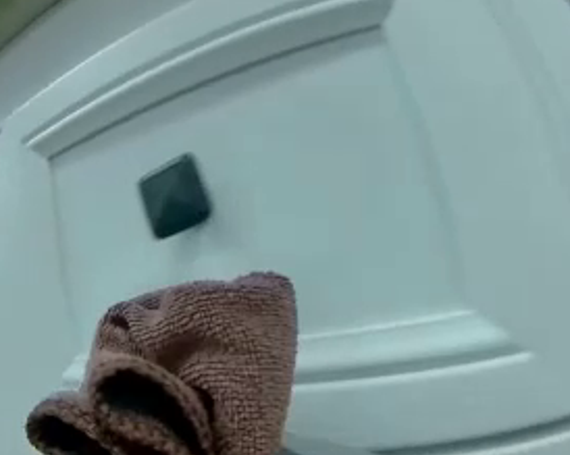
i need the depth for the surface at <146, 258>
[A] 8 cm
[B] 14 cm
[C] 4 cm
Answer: [B] 14 cm
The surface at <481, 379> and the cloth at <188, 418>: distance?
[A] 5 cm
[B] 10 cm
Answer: [B] 10 cm
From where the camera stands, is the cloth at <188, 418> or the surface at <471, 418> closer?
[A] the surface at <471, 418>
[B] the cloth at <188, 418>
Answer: [B] the cloth at <188, 418>
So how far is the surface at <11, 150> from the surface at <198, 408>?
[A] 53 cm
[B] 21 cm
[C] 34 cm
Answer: [B] 21 cm
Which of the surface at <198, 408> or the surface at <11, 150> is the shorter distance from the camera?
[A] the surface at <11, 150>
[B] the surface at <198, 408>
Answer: [B] the surface at <198, 408>
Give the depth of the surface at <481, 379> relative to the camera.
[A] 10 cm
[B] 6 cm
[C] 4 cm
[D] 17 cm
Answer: [A] 10 cm
